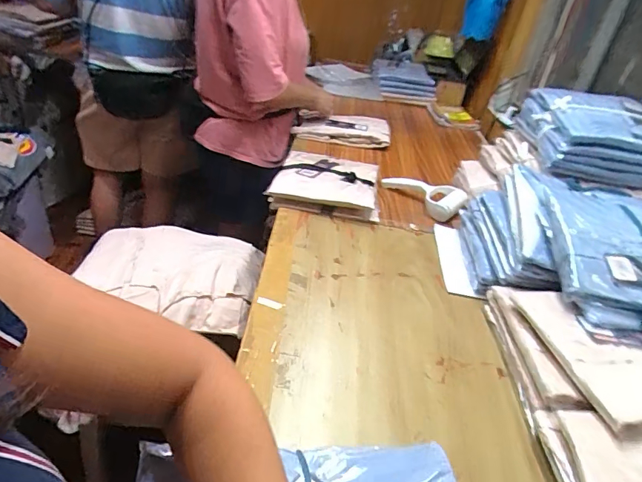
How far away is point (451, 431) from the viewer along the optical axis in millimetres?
487

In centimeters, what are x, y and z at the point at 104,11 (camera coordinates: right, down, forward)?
(-64.9, -68.9, 127.6)

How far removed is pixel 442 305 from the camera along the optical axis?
26.53 inches

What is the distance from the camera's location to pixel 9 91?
1695 millimetres

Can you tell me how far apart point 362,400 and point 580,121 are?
2.178 feet

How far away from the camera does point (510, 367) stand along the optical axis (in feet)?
1.86

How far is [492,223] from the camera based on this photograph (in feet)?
2.42

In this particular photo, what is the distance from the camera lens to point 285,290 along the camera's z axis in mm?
636

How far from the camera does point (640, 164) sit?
746mm

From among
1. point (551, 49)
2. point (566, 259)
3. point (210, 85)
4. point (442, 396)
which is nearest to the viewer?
point (442, 396)

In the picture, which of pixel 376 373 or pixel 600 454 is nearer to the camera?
pixel 600 454

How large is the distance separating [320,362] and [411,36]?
67.00 inches

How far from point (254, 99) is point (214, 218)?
2.586 feet

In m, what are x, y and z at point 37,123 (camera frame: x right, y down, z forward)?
(-1.209, -0.501, 1.810)

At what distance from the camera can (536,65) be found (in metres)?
1.33

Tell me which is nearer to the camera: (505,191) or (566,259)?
(566,259)

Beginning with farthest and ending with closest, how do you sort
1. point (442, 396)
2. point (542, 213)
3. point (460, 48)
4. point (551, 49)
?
point (460, 48), point (551, 49), point (542, 213), point (442, 396)

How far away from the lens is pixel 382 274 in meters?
0.70

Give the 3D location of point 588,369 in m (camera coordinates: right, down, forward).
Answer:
(0.301, 0.145, 0.478)

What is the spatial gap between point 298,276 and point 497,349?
1.017 feet

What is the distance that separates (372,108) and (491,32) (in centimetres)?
49.8

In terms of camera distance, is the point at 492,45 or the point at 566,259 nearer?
the point at 566,259

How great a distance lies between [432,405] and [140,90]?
1362mm
